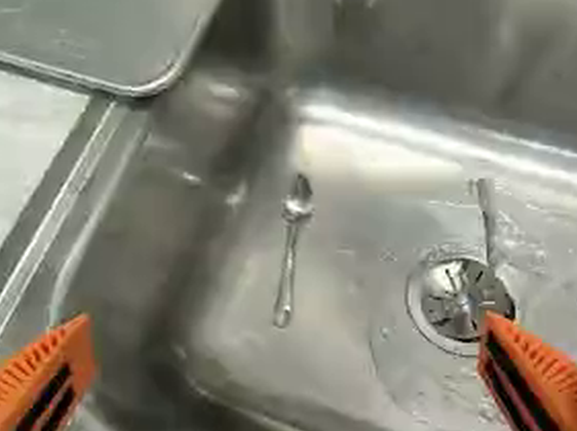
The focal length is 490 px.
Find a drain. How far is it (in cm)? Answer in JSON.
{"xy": [452, 292], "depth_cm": 49.0}
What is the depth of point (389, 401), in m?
0.453
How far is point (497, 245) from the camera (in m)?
0.501
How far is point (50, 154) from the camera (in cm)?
32.4
